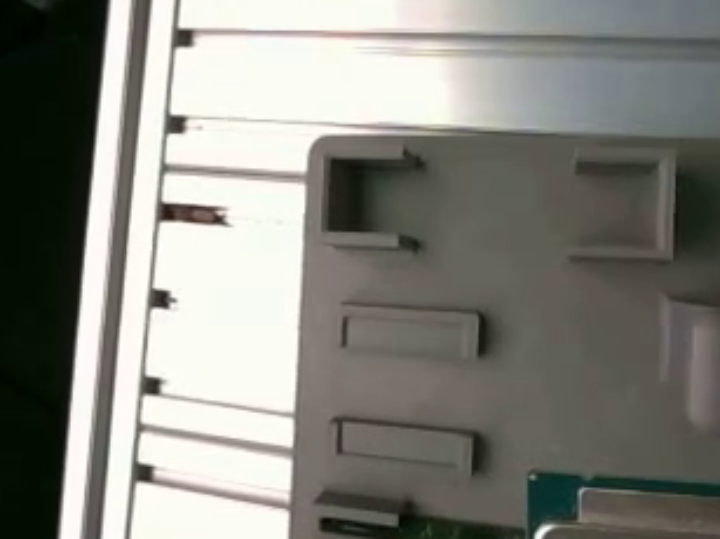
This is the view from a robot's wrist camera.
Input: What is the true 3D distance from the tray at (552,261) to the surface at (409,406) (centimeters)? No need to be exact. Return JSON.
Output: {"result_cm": 7}
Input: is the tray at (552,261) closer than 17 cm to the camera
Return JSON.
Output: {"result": false}
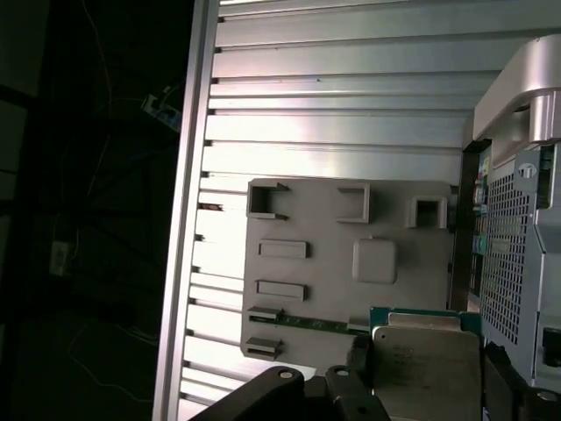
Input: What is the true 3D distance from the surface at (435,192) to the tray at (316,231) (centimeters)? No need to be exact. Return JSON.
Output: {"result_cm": 11}
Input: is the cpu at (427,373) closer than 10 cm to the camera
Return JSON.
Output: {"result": false}
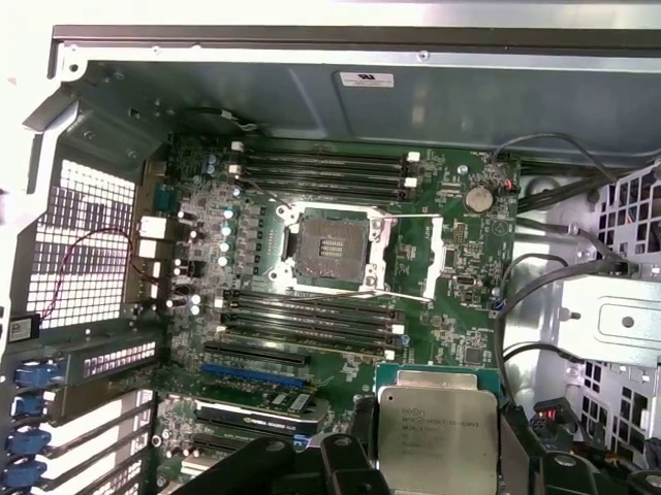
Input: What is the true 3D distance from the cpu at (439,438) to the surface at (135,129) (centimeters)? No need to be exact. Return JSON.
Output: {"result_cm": 25}
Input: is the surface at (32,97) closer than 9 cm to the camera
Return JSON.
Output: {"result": false}
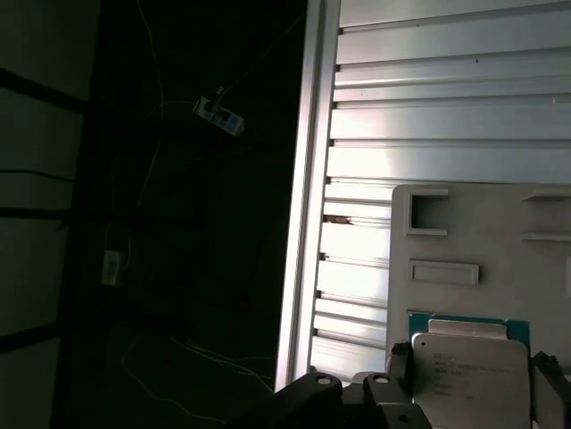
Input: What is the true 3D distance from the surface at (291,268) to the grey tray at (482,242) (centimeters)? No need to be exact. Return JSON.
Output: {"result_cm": 17}
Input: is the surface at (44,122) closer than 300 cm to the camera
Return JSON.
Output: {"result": true}
